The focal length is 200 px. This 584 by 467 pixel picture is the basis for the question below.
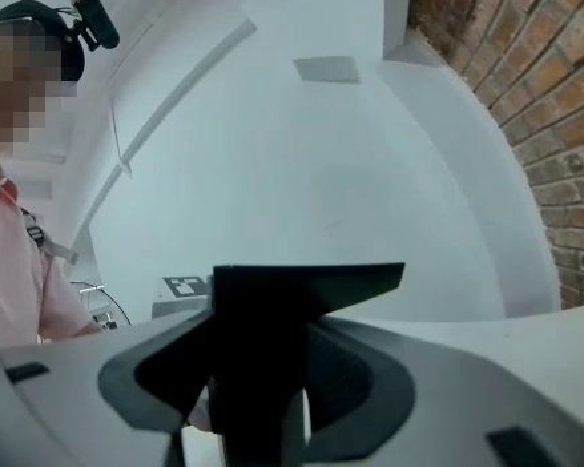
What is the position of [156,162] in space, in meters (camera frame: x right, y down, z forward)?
(-0.813, -0.420, 0.984)

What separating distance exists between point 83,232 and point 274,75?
7.728ft

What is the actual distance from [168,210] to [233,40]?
3.343ft

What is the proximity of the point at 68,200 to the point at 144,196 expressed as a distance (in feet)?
5.76

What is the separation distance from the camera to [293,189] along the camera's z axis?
2.504ft

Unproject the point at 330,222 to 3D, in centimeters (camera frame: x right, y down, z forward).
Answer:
(14.0, -3.7, 73.3)

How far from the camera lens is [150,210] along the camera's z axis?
3.370 ft

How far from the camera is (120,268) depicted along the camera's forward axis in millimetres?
1200

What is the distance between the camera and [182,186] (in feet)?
3.05

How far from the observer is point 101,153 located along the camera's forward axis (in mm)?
1134

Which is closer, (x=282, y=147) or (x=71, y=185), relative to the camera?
(x=282, y=147)

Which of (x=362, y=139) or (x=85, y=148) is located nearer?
(x=362, y=139)

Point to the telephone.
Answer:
(268, 341)

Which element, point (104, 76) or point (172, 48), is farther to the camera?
point (104, 76)

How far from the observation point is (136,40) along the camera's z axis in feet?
2.93

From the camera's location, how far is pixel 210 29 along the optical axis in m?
0.73

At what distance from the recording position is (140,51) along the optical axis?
2.991 feet

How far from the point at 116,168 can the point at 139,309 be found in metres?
1.08
